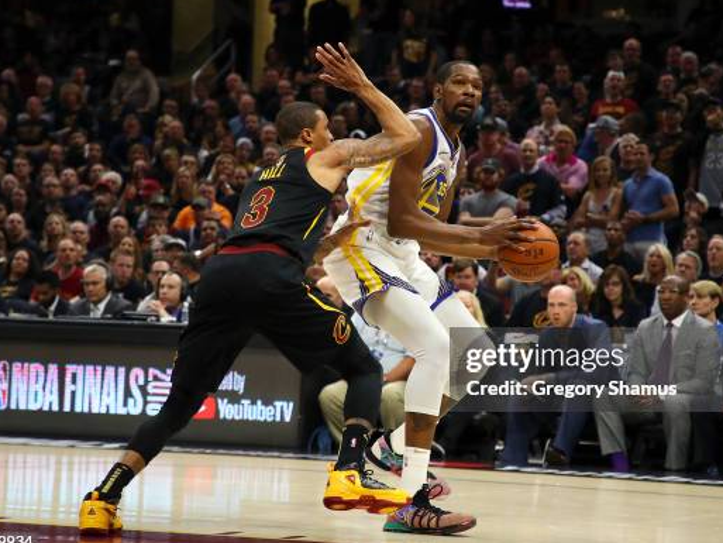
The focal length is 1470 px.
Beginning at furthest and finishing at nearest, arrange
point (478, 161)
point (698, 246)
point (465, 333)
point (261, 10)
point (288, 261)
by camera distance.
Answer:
1. point (261, 10)
2. point (478, 161)
3. point (698, 246)
4. point (465, 333)
5. point (288, 261)

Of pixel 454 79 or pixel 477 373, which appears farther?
pixel 477 373

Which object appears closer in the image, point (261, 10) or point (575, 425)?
point (575, 425)

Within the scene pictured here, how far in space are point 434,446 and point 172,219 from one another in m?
5.75

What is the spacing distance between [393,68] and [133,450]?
11.8 metres

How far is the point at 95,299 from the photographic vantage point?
12.6 metres

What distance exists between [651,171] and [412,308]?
22.9ft

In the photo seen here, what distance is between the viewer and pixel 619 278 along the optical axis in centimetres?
1137

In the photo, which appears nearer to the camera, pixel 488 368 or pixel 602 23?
pixel 488 368

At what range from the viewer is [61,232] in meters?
15.4

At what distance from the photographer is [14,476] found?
28.8 ft

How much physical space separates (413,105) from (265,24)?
277 inches

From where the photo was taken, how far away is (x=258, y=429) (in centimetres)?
1122

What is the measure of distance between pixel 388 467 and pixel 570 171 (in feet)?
23.3

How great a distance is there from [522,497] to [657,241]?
16.9ft

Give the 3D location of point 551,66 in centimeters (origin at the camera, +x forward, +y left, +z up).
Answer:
(1797, -233, 251)

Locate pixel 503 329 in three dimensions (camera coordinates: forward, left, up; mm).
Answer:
(10961, -1065, -432)

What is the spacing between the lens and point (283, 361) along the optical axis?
11215mm

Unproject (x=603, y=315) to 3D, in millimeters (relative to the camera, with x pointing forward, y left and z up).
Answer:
(11400, -1887, -340)

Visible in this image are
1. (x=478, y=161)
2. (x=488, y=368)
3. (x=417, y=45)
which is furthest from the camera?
(x=417, y=45)

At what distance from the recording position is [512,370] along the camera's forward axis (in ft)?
35.1

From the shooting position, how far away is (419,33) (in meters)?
18.9

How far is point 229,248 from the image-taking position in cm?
663
